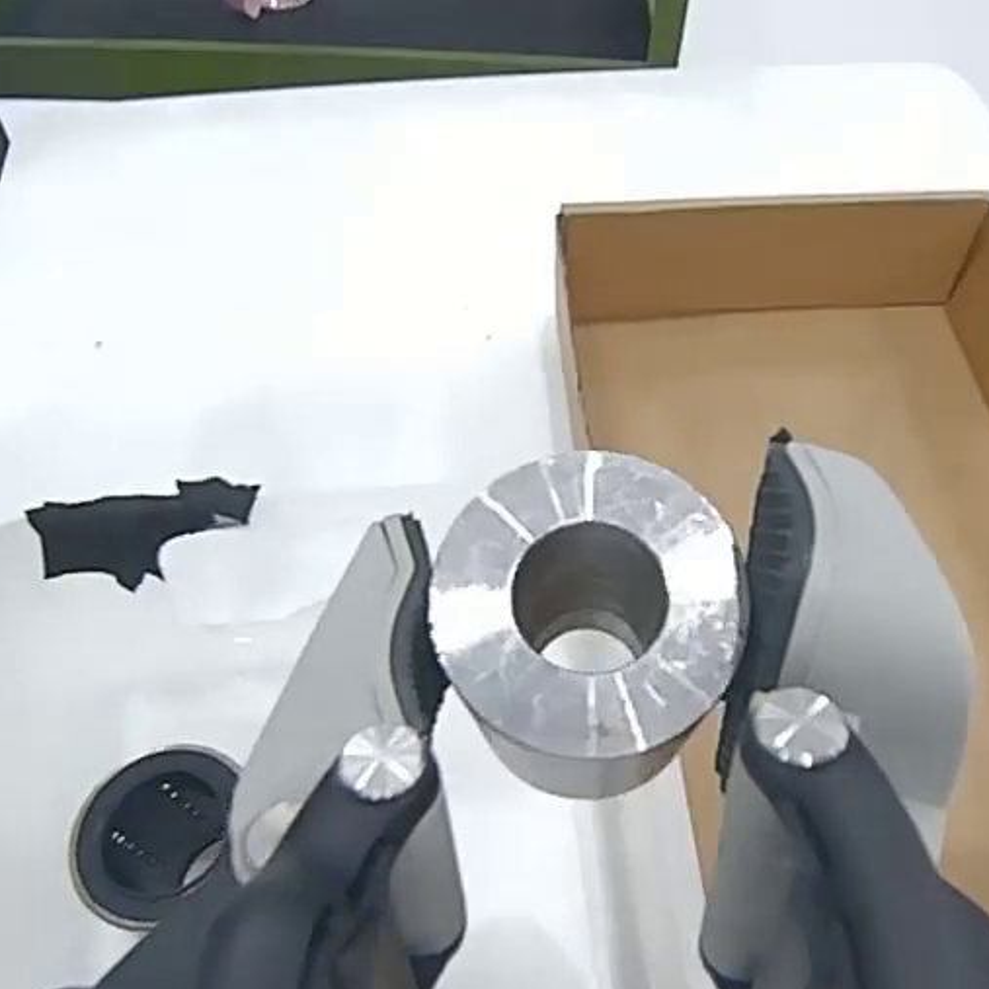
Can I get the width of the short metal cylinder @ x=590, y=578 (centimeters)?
3.8

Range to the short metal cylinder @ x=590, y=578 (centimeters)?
12.3

